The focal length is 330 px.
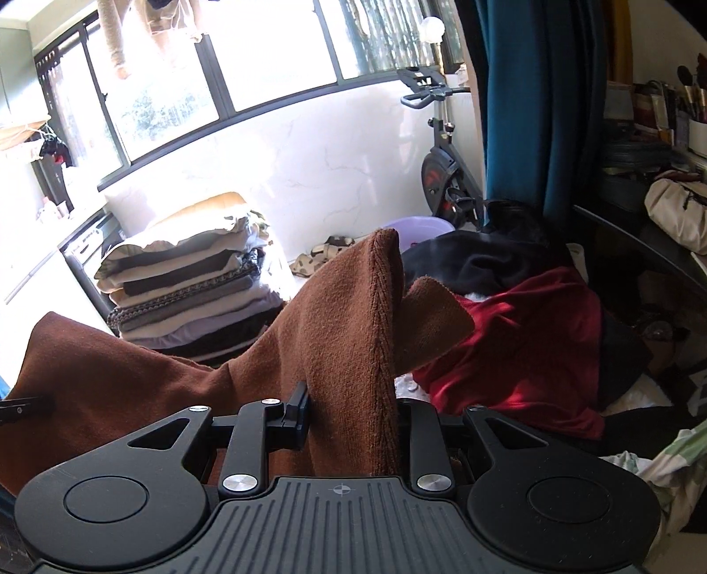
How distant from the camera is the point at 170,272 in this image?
0.66m

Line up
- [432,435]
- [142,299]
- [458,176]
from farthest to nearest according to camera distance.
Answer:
[458,176], [142,299], [432,435]

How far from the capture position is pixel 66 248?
47.78 inches

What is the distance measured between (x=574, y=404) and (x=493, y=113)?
21.99 inches

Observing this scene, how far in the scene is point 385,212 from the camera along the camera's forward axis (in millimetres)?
2169

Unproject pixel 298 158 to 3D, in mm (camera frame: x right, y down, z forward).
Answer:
(-238, -893, 1857)

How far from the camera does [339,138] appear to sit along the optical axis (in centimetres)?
183.8

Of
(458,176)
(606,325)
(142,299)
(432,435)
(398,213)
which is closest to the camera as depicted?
(432,435)

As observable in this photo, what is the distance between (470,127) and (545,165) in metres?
1.23

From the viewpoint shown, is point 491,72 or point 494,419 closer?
point 494,419

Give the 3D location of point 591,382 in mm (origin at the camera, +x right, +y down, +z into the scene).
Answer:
(385, 117, 381)

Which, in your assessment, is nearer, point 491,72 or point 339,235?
point 491,72

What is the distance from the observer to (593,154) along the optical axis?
18.93 inches

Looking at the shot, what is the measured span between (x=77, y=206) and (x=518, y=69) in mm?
2359

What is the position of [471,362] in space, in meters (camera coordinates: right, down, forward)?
(0.186, 0.079, 0.427)

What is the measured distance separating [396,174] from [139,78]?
183.4cm

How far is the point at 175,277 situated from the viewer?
2.180ft

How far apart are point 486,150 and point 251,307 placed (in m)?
0.65

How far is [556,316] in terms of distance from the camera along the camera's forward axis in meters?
0.45

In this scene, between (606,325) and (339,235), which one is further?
(339,235)

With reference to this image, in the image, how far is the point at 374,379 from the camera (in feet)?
0.30

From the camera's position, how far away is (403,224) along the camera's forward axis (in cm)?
192.3

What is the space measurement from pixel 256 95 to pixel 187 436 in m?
2.15
